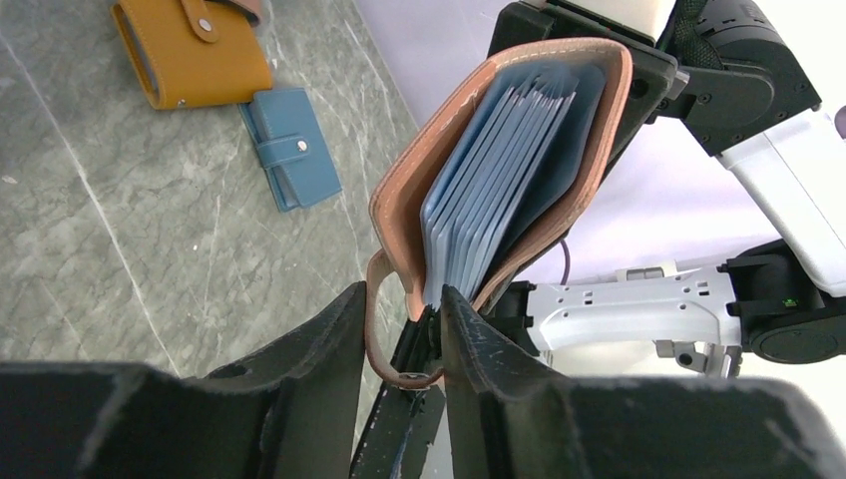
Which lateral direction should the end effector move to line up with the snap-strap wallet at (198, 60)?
Left.

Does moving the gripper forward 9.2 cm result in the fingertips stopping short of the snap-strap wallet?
Yep.

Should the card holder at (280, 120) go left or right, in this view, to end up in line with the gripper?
Right.

